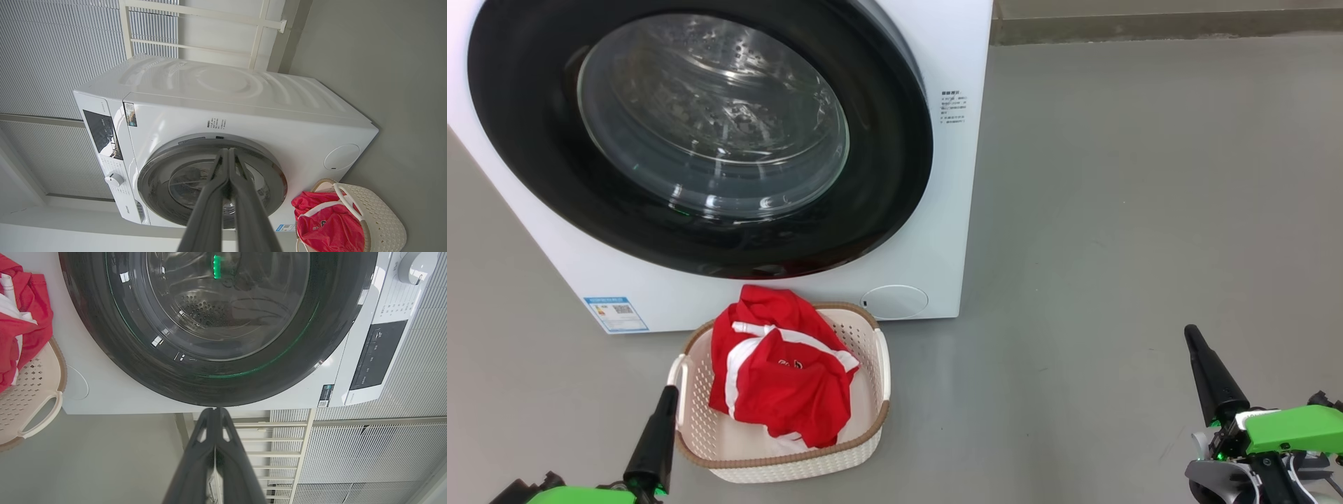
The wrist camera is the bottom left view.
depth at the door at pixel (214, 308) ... 41.6 centimetres.
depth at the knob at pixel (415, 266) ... 33.6 centimetres.
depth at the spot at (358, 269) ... 29.8 centimetres.
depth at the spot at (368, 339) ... 42.3 centimetres.
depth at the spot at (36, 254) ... 33.2 centimetres.
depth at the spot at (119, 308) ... 35.4 centimetres.
